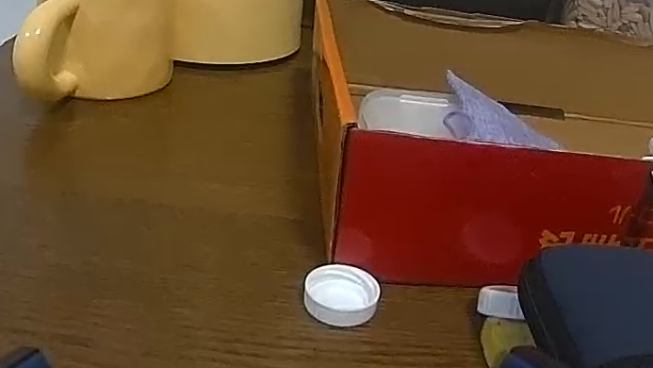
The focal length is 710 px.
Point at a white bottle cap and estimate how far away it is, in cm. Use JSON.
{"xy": [340, 296], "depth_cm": 27.3}
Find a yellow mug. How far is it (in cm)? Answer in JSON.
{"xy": [94, 36], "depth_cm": 43.2}
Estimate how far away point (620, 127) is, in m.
0.49
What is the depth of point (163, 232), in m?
0.32
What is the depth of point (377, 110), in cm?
36.5
